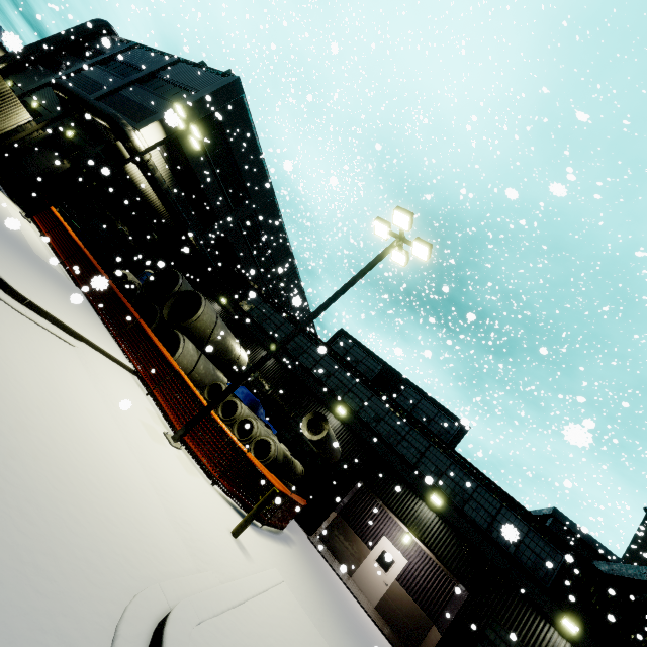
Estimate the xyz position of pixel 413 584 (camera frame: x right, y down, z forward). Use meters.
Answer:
(4.25, 12.28, 15.20)

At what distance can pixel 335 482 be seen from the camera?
14.7 m

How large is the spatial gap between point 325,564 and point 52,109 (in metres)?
33.7

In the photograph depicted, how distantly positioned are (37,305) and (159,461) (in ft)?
15.6

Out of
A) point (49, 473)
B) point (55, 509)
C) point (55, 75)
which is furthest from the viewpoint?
point (55, 75)

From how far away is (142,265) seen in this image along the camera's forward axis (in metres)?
23.8

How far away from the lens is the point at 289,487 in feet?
47.7

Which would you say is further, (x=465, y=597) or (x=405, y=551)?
(x=405, y=551)

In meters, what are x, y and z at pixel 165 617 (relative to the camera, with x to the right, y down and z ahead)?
(-1.80, 3.34, 3.68)

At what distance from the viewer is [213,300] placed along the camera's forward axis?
78.4 feet

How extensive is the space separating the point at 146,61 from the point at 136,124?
1211cm

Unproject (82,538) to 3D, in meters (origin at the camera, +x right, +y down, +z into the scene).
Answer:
(-2.83, 2.52, 3.80)

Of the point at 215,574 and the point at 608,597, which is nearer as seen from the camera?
the point at 215,574

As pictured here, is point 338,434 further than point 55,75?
No

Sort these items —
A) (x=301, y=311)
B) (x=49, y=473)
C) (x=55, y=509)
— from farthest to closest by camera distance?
(x=301, y=311) > (x=49, y=473) > (x=55, y=509)

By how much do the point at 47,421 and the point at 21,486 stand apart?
1.64 meters

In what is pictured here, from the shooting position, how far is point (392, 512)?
14758mm

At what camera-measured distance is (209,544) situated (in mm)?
6121

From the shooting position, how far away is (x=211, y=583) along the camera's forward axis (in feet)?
17.1

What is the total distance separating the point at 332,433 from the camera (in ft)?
44.1

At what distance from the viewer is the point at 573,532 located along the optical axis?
2942cm

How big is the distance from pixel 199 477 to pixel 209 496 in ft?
2.24

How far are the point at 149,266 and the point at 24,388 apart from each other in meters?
21.6
